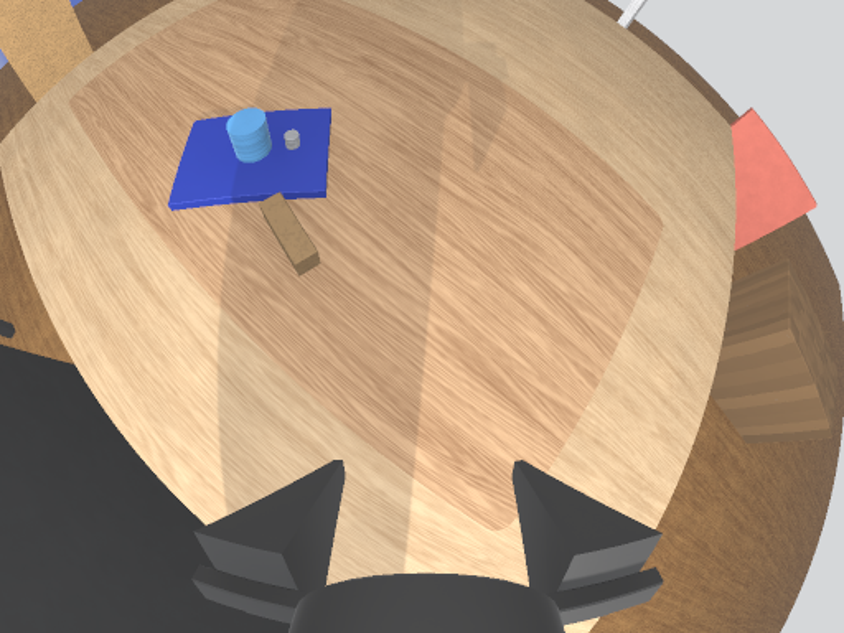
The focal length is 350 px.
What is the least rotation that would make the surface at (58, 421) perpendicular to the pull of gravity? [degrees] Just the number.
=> 90
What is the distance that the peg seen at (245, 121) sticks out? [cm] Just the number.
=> 2.9
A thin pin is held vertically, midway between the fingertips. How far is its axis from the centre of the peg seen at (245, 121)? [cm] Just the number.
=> 22.7
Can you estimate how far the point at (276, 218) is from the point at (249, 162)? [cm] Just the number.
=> 6.4
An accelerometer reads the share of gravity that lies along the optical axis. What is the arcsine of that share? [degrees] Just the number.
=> 72
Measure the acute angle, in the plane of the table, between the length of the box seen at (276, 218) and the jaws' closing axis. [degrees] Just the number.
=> 54
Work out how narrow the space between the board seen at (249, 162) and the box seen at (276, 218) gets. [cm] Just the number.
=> 0.6
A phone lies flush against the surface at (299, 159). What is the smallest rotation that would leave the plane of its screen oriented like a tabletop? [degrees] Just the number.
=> 0
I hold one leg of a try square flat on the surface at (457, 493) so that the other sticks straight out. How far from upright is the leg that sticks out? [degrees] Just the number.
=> 0
